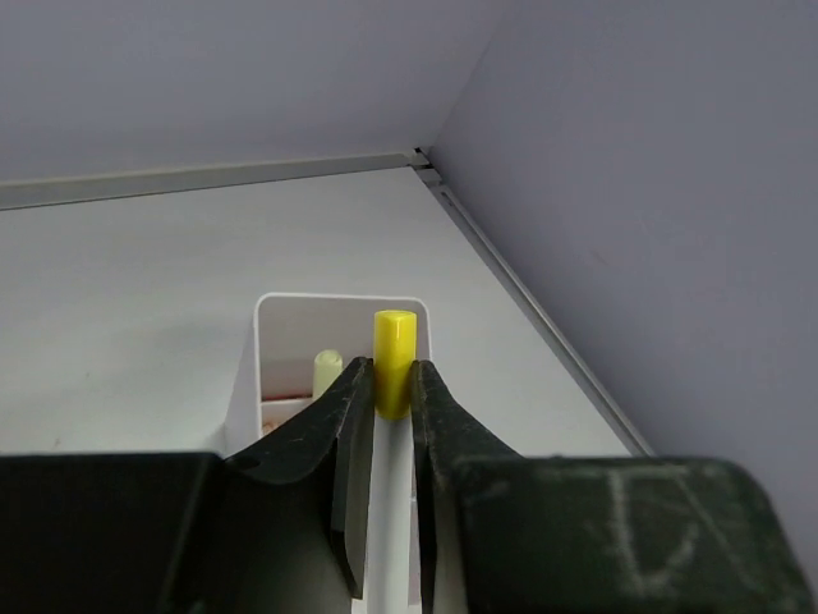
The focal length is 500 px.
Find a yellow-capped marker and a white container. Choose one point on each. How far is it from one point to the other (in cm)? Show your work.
Yellow-capped marker: at (396, 326), depth ≈ 14.2 cm
White container: at (294, 326), depth ≈ 26.3 cm
Offset across the image ≈ 5.8 cm
Depth offset = 26.3 - 14.2 = 12.1 cm
Straight-line distance = sqrt(offset across the image^2 + depth offset^2) = sqrt(5.8^2 + 12.1^2) = 13.4 cm
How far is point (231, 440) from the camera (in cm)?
29.3
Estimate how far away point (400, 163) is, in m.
0.61
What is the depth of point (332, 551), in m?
0.07
